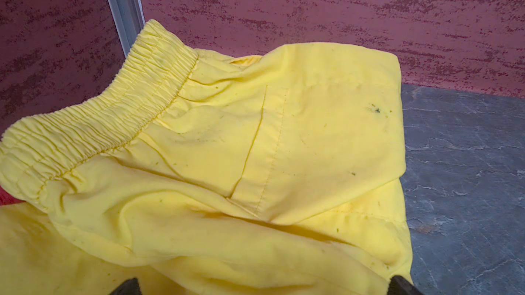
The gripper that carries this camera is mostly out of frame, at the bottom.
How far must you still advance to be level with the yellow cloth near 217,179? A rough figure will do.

103 mm

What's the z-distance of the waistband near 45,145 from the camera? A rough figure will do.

157 mm

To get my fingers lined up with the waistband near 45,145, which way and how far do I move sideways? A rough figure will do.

Left by 135 mm

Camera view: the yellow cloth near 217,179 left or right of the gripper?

Left

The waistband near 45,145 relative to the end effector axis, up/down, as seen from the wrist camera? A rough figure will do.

Up by 19 mm

